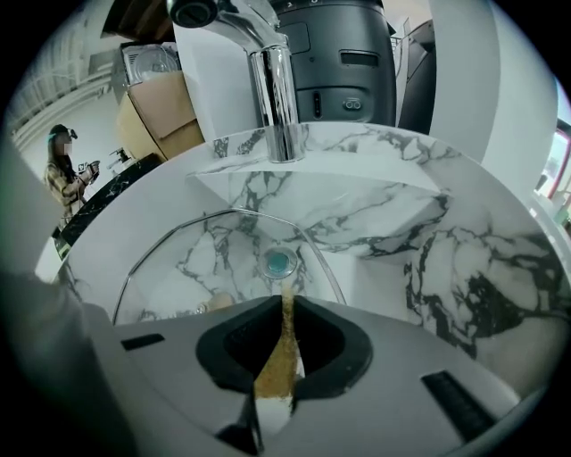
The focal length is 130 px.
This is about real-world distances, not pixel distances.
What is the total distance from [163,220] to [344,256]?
0.317 meters

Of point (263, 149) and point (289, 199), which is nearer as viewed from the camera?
point (289, 199)

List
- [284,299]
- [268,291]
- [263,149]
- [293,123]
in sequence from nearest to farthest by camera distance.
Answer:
[284,299] < [293,123] < [268,291] < [263,149]

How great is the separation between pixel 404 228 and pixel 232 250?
265 millimetres

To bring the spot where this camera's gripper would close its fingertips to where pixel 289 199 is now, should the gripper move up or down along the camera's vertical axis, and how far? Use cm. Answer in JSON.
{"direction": "up", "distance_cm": 9.0}

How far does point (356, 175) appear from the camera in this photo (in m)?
0.115

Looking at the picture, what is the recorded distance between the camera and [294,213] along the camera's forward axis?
0.587 feet

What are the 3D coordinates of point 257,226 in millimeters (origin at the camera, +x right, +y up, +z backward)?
(-53, 6, -235)

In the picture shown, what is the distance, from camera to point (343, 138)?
0.507ft

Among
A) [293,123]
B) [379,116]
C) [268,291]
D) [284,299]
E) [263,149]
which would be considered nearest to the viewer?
[284,299]

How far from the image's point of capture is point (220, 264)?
0.716 ft

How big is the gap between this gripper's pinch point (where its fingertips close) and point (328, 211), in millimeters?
105

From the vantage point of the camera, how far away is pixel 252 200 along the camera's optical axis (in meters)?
0.192

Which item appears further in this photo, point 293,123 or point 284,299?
point 293,123

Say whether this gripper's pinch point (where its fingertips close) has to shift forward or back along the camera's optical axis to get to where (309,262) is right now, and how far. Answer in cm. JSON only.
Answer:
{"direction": "forward", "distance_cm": 9.4}

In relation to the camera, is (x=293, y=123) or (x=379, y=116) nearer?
(x=293, y=123)

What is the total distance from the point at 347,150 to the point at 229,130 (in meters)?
0.630

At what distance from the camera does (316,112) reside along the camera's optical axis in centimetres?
36.4

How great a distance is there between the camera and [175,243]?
0.223 meters

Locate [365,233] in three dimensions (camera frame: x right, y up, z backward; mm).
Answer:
(98, -5, -155)

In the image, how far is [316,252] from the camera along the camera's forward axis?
0.211 m

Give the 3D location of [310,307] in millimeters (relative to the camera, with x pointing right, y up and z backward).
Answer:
(16, -52, -82)

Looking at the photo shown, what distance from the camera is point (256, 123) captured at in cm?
67.6

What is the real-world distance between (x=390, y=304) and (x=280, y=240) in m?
0.194

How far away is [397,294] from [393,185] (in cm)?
14.5

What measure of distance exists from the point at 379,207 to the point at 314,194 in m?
0.072

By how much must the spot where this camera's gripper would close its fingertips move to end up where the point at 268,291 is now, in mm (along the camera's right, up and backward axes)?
(-19, -33, -70)
